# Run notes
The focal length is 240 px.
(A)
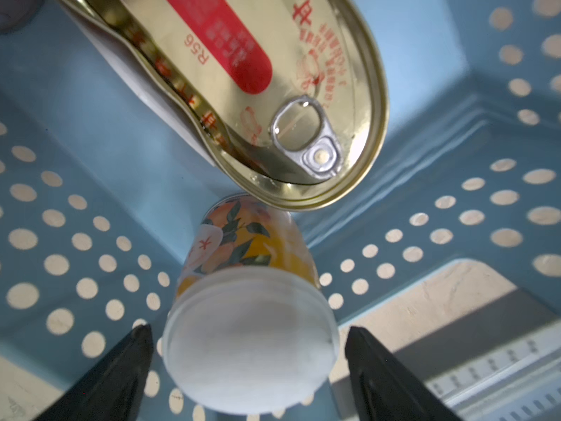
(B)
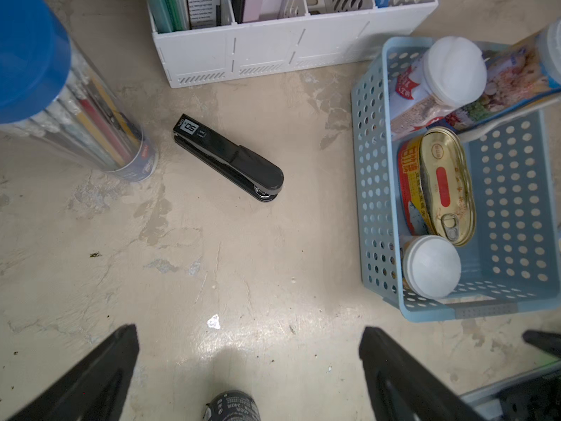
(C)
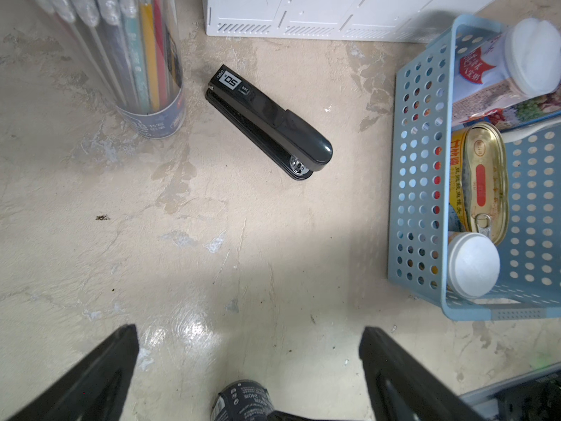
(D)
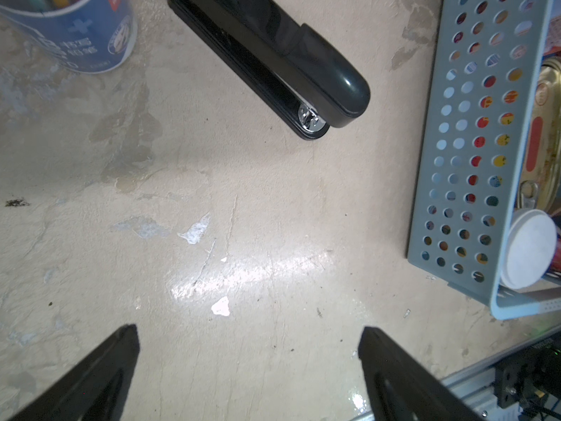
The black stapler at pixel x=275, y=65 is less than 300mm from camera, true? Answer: Yes
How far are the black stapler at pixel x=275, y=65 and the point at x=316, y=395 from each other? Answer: 304mm
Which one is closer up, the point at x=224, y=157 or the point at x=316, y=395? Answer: The point at x=224, y=157
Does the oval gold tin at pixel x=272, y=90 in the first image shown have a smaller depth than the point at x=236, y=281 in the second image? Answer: Yes
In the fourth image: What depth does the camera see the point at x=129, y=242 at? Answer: 171mm
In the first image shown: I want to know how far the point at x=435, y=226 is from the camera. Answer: 124mm
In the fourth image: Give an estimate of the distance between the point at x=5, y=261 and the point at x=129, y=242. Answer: 78mm
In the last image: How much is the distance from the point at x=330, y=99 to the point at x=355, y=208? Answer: 122mm
